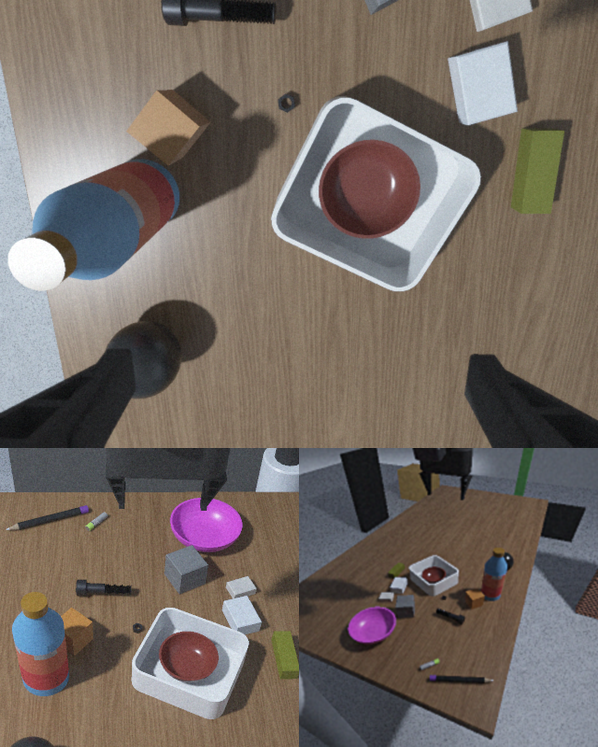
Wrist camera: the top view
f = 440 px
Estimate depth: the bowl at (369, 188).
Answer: 36.8 centimeters or so.
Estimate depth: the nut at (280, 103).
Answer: 35.0 centimeters or so.
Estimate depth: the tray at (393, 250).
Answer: 38.9 centimeters or so.
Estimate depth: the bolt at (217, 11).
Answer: 31.9 centimeters or so.
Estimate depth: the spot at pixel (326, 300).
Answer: 40.9 centimeters or so.
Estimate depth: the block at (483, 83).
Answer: 32.5 centimeters or so.
